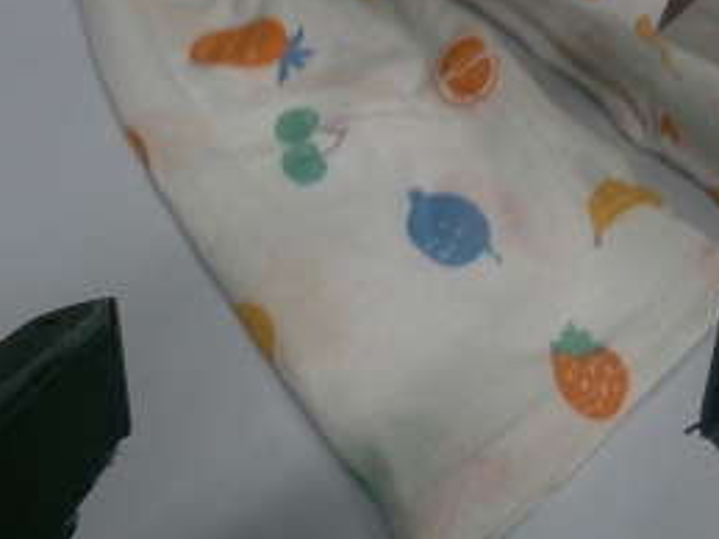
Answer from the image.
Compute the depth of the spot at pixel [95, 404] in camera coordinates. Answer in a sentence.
The depth at the spot at pixel [95, 404] is 3.0 in.
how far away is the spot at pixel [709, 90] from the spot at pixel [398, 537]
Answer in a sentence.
Between the spot at pixel [398, 537] and the spot at pixel [709, 90], the distance is 10.3 in.
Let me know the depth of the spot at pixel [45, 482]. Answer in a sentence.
The depth of the spot at pixel [45, 482] is 2.6 in.
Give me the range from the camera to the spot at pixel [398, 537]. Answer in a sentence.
The z-distance from the camera to the spot at pixel [398, 537] is 5.2 in.
